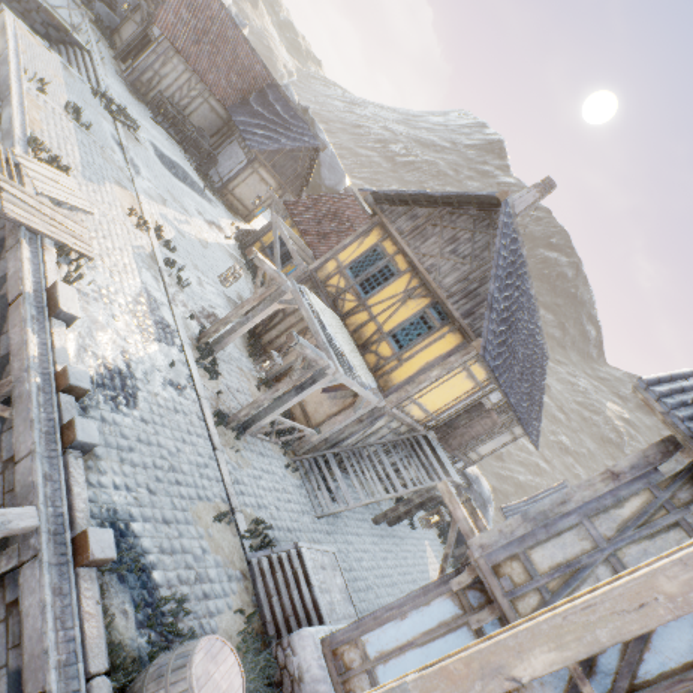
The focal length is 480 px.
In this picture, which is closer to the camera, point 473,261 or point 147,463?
point 147,463

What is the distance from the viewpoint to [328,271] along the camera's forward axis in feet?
53.4

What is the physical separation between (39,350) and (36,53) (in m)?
13.5

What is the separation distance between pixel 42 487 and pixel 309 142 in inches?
893

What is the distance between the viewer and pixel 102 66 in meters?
20.4

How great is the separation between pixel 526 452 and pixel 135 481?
63.6 metres

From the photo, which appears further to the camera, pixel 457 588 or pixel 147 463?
pixel 147 463

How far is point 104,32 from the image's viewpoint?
948 inches

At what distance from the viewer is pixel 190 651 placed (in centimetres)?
537

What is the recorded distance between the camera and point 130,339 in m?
9.94

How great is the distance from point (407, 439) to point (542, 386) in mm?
10104

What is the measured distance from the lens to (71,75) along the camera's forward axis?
16.5 metres

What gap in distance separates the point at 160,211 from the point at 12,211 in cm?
796

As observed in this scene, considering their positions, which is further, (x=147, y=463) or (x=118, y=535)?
(x=147, y=463)

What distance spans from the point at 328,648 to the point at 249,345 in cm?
980

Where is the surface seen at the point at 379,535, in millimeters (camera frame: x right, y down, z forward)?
(999, 6224, 16088)

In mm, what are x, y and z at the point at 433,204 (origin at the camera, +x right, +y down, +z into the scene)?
(2581, -4376, 15008)

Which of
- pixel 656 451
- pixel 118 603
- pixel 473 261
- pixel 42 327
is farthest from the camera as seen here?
pixel 473 261

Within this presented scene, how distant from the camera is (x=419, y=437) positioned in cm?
1625

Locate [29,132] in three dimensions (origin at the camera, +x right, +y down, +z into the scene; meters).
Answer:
(-7.93, -5.34, 11.13)

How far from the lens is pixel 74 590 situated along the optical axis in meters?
5.57

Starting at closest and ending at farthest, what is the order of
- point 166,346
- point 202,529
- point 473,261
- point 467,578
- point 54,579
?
point 54,579 → point 467,578 → point 202,529 → point 166,346 → point 473,261

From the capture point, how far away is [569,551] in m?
6.43
